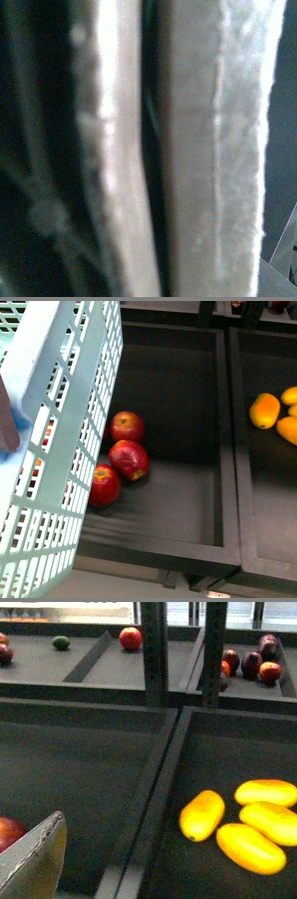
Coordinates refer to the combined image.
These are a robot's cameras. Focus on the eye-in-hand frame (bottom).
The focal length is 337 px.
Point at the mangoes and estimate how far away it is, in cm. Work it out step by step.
Pixel: (250, 848)
Opposite edges: (222, 826), (278, 871)
Size in the image = √((278 − 222)² + (871 − 826)²) = 72 px
Actual size ≈ 10.9 cm
Distance = focal length × actual size / size in the image = 337 × 10.9 / 72 = 51.0 cm
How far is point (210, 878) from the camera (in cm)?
52.5
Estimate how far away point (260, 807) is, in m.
0.588
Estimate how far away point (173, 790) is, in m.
0.647
